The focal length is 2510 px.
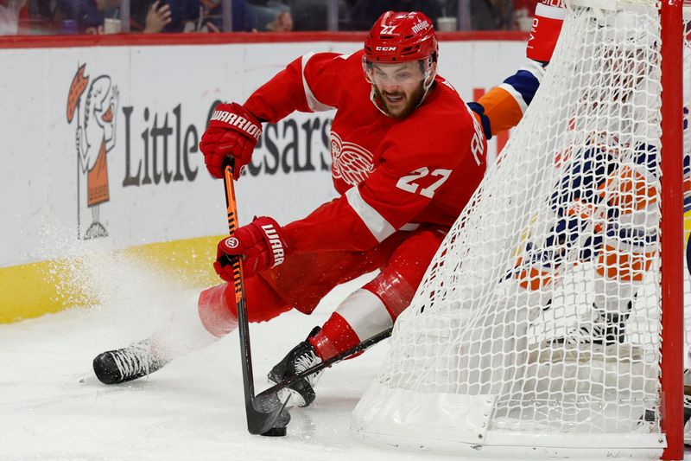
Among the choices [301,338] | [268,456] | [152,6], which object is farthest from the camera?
[152,6]

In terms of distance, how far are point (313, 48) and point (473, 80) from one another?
1278 millimetres

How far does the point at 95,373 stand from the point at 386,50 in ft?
4.66

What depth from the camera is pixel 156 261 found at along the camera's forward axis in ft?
31.4

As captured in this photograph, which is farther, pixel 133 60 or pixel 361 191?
pixel 133 60

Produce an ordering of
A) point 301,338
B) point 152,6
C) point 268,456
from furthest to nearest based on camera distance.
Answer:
point 152,6
point 301,338
point 268,456

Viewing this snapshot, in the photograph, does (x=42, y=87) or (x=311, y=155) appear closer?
(x=42, y=87)

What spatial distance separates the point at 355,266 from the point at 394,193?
0.66m

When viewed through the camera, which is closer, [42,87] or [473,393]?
[473,393]

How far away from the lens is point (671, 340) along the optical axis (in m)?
5.11

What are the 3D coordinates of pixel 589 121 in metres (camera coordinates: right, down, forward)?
(0.55, -0.25, 5.66)

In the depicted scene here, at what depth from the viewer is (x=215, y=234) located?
10141 millimetres

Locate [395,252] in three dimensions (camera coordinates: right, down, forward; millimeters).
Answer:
(122, 53, 6156)

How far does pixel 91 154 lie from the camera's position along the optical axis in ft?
29.5

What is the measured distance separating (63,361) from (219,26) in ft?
10.5

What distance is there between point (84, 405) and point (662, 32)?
75.9 inches

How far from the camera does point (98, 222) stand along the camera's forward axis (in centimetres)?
905

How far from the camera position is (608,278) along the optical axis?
624 cm

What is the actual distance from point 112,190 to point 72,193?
16.2 inches

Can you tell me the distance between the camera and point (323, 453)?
534cm

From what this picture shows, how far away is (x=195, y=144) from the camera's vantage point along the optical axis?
991 cm

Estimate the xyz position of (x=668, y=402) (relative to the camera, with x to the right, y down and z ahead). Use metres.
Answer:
(0.66, 0.35, 5.15)

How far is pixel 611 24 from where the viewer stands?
17.6 ft
